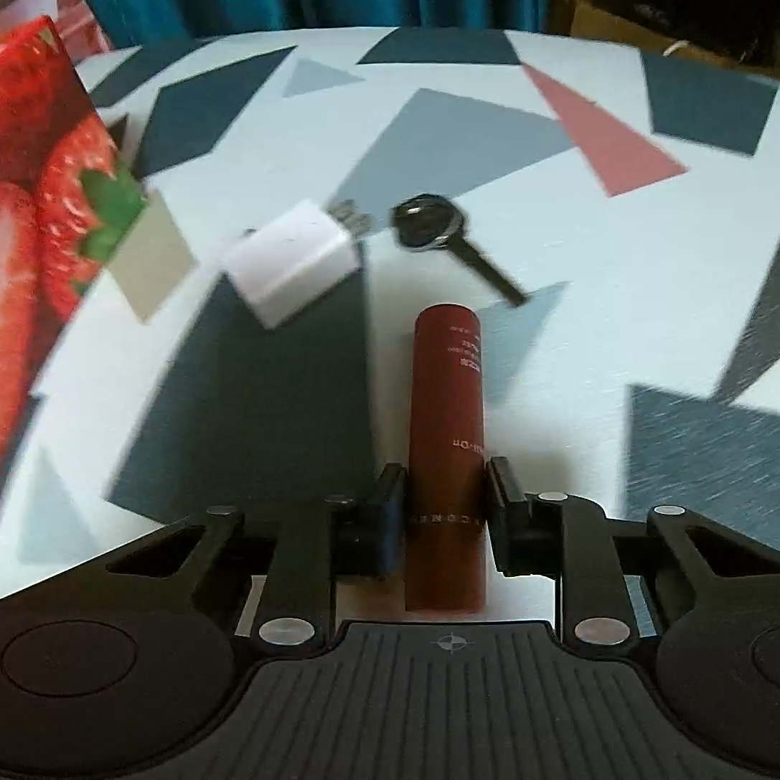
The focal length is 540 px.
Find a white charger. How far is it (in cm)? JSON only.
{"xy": [292, 260], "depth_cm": 20.3}
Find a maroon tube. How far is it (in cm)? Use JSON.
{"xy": [448, 421], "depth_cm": 13.9}
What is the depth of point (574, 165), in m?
0.252
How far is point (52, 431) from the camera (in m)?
0.196
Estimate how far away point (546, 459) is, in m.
0.176
